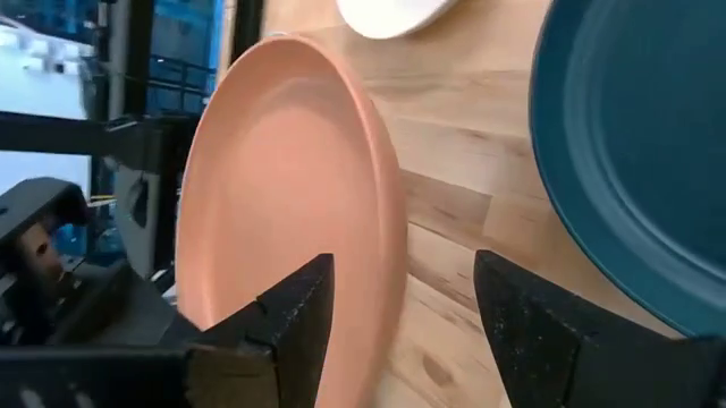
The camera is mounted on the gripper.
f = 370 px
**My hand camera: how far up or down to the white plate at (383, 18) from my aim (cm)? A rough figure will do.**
up 10 cm

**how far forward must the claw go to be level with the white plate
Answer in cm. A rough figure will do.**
28 cm

